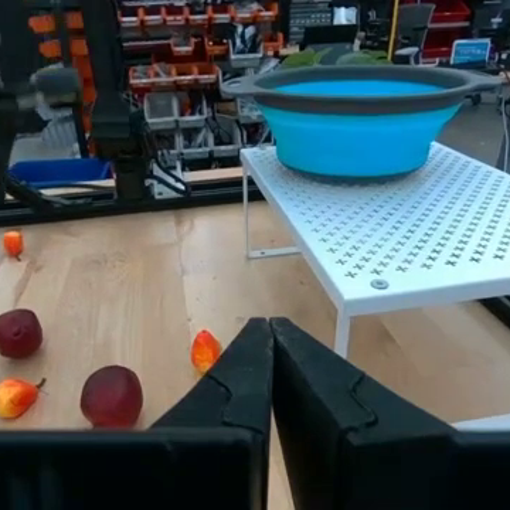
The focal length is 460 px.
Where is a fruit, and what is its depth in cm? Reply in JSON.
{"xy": [111, 391], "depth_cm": 33.9}
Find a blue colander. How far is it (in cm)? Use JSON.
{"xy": [356, 118], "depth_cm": 34.9}
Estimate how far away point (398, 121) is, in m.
0.350
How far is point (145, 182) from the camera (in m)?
0.739
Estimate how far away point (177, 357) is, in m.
0.426
